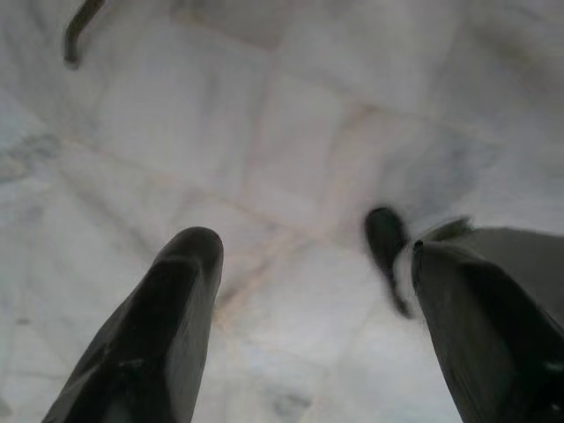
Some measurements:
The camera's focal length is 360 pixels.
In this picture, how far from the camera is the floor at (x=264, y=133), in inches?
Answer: 26.6
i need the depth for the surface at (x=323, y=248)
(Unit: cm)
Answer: 66.1
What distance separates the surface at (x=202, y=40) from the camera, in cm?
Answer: 77.3
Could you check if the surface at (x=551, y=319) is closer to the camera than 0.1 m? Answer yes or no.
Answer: Yes
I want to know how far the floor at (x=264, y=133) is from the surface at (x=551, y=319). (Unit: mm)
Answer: 640
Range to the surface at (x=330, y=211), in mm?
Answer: 655
